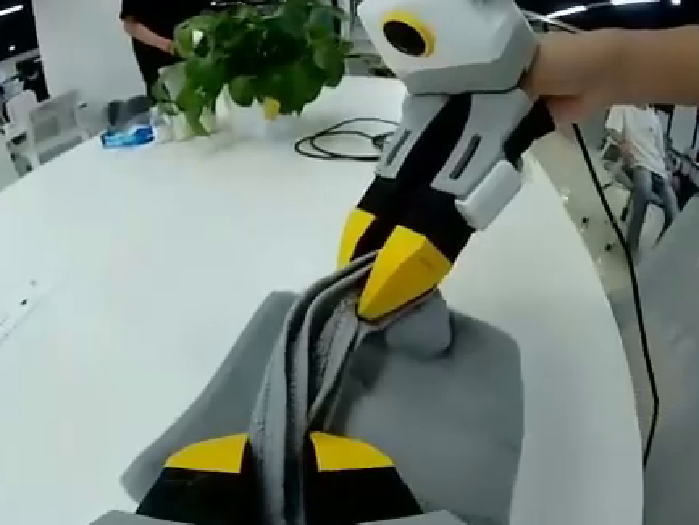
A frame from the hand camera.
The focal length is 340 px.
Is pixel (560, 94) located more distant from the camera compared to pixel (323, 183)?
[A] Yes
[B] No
[B] No
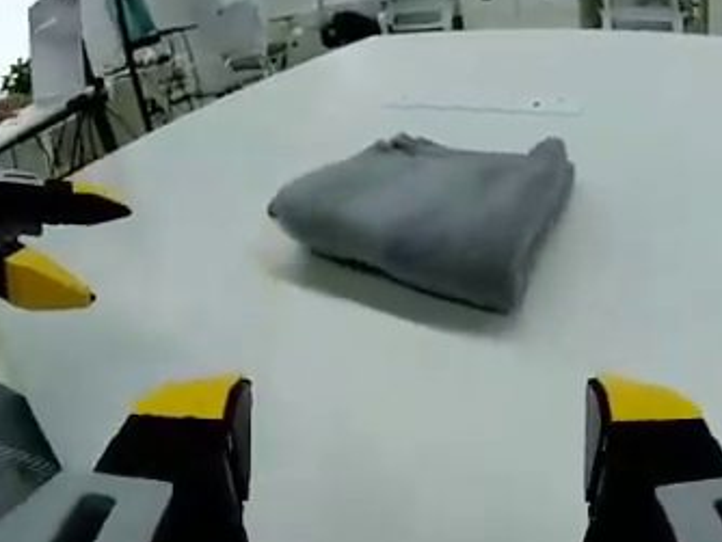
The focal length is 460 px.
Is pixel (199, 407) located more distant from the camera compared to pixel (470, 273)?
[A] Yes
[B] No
[B] No
